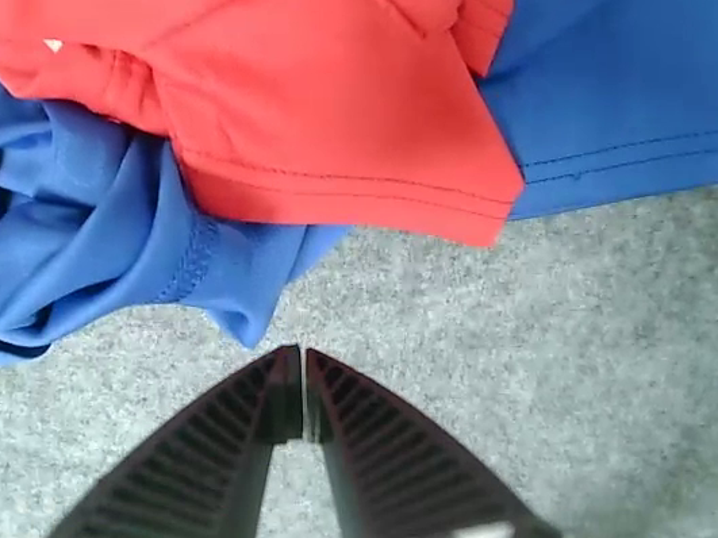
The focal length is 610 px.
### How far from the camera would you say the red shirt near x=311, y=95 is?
0.155 meters.

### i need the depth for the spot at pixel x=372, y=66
0.156 meters.

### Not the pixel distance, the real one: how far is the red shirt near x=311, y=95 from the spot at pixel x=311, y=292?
0.083 meters.

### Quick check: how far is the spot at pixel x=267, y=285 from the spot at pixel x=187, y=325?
0.060 meters.

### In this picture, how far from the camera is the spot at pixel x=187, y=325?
0.223 meters.

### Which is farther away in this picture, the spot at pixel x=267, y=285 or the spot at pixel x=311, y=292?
The spot at pixel x=311, y=292.

